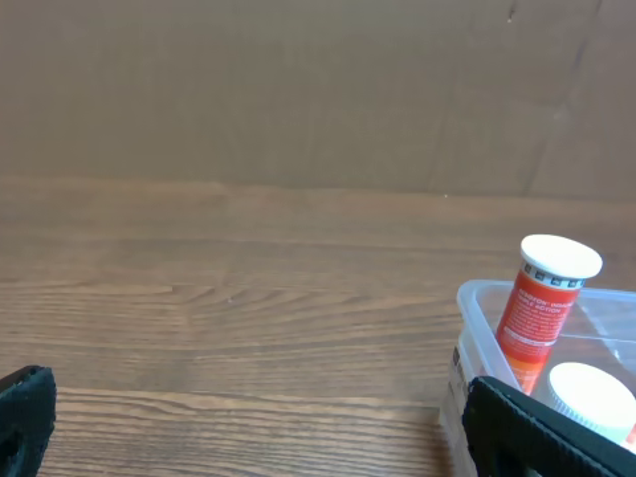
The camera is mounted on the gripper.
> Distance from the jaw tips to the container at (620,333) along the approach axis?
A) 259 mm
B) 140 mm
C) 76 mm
B
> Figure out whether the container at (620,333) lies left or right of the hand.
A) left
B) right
B
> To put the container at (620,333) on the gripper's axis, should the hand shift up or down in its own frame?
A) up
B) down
B
